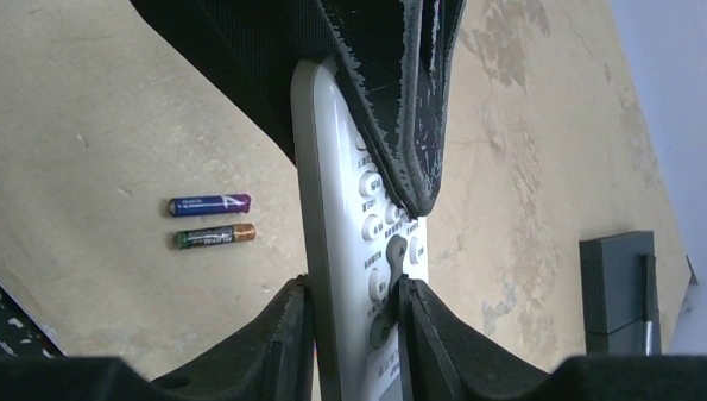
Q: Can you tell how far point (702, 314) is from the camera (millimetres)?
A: Maybe 820 millimetres.
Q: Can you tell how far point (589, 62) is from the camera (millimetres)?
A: Maybe 608 millimetres.
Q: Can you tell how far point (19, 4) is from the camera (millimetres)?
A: Maybe 227 millimetres.
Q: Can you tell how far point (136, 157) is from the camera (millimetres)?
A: Maybe 259 millimetres.
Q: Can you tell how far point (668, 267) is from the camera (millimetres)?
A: Maybe 755 millimetres.
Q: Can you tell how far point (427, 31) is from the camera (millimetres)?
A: Maybe 119 millimetres.
